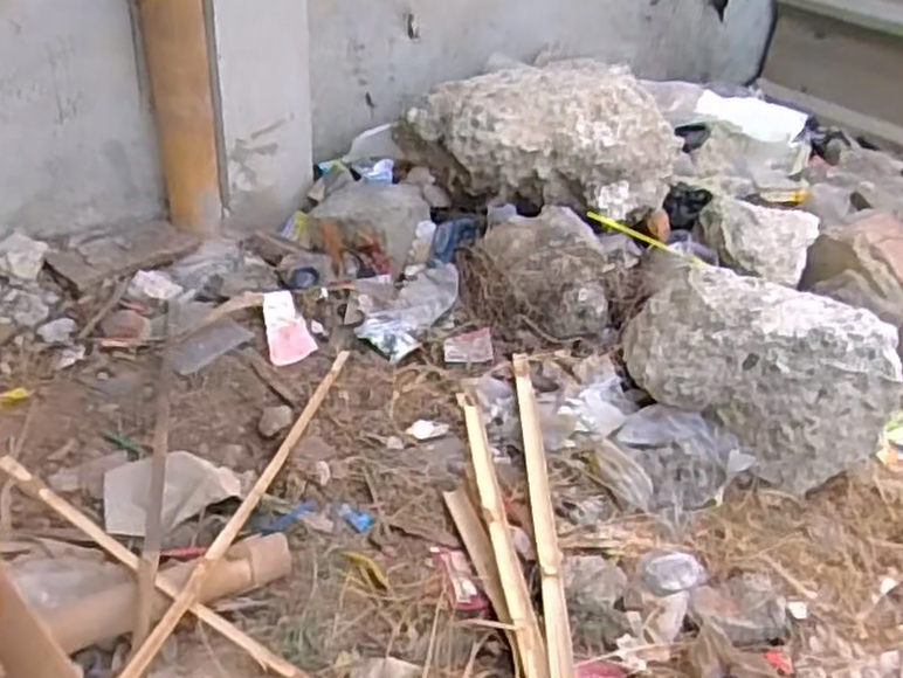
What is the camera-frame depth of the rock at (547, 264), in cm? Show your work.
Edges: (469, 270), (607, 269)
Actual span across the view ≈ 22.5 cm
Span in pixels = √((607 - 469)² + (270 - 269)²) = 138 px
Focal length ≈ 860 px
Depth = focal length · actual span / span in pixels = 860 · 22.5 / 138 = 140.2 cm
